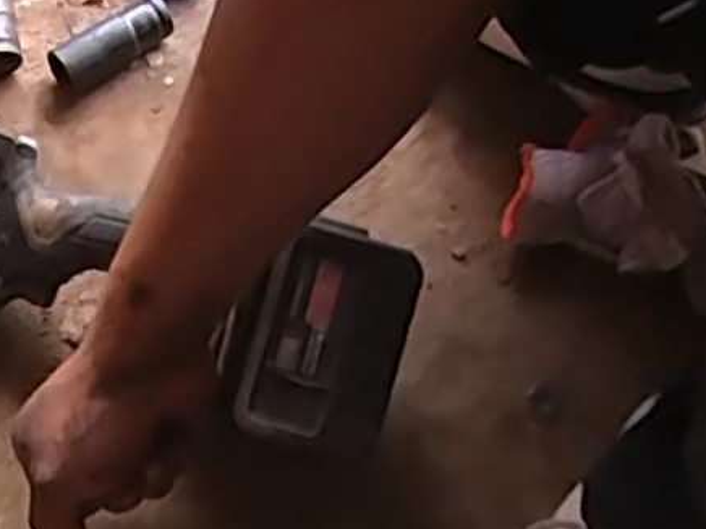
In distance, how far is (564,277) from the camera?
2.136ft

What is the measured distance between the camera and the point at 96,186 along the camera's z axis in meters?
0.620

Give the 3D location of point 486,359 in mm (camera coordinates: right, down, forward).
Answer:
(70, 52, 620)

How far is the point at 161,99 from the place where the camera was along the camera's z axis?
0.642 metres

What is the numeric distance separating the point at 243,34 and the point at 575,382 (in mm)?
329

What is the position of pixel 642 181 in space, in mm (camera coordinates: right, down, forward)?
(153, -47, 622)

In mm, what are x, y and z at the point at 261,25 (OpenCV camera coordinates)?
(-33, -86, 372)

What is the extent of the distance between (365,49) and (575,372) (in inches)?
12.00

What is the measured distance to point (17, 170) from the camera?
0.532 metres

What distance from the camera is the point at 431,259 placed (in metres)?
0.638

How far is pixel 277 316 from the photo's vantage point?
0.508 metres

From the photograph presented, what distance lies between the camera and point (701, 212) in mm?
626

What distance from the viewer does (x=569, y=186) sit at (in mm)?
638

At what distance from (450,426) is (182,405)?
7.17 inches

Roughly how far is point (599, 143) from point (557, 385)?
14.3 centimetres

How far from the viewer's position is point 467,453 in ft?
1.969
